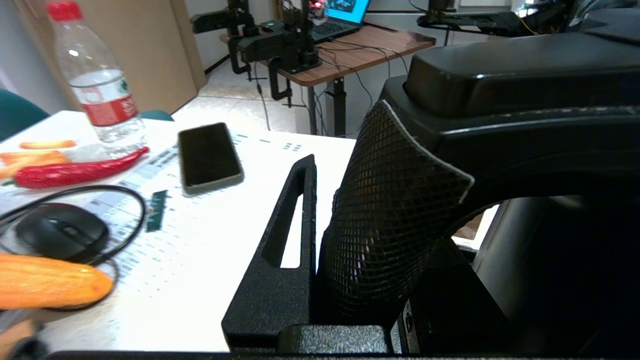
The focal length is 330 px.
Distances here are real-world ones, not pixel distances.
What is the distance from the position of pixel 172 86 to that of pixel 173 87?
0.012 metres

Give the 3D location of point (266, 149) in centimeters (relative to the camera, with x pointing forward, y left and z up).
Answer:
(49.7, 8.5, 5.6)

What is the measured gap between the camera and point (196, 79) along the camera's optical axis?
2.425m

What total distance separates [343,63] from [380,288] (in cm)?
93.8

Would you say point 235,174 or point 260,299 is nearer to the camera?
point 260,299

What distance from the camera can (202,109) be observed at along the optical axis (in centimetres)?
228.8

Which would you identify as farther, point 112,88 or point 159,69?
point 159,69

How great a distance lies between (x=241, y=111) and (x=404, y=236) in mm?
2294

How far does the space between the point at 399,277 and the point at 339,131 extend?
1358 millimetres

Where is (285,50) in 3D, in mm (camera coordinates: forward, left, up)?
(851, 97, 358)

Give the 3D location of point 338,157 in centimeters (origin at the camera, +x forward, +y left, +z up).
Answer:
(48.1, -2.4, 4.3)

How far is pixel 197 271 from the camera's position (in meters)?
0.325

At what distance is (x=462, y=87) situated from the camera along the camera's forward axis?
47 millimetres

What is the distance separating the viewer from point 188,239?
1.176 ft

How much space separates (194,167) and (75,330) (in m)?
0.229

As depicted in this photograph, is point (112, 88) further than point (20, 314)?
Yes

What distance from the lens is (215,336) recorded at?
274mm

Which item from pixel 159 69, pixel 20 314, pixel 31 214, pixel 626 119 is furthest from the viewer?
pixel 159 69

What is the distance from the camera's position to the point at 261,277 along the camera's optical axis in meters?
0.079

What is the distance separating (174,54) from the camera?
7.040 ft

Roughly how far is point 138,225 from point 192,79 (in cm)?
227.0

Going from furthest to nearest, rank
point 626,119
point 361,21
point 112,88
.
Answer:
point 361,21 → point 112,88 → point 626,119

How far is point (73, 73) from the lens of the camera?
408 mm
